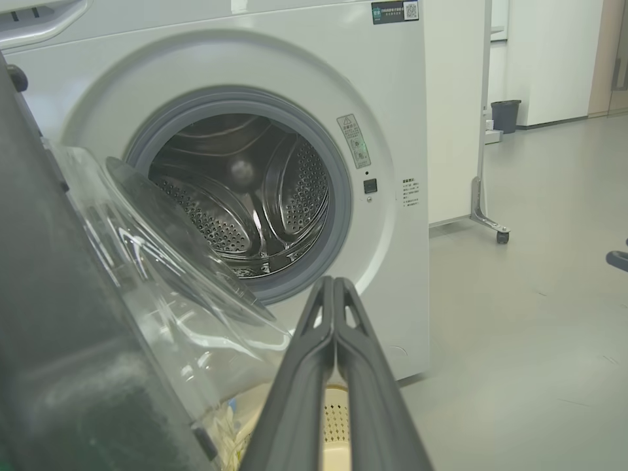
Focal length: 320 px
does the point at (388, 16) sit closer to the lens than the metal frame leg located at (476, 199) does Yes.
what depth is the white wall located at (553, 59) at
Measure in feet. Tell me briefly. 9.0 ft from the camera.
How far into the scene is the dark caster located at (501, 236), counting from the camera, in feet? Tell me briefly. Roughly 3.9 ft.
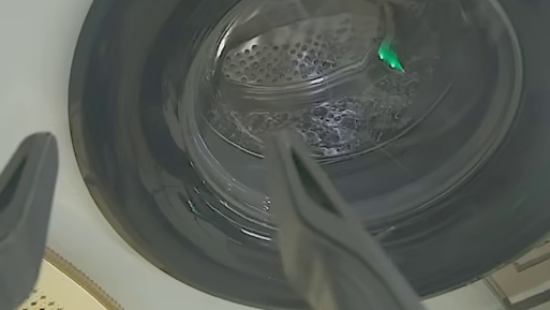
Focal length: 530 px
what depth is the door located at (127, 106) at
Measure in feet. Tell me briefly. 1.4 ft from the camera.
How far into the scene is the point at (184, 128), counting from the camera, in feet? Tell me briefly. Roughly 1.5 ft.
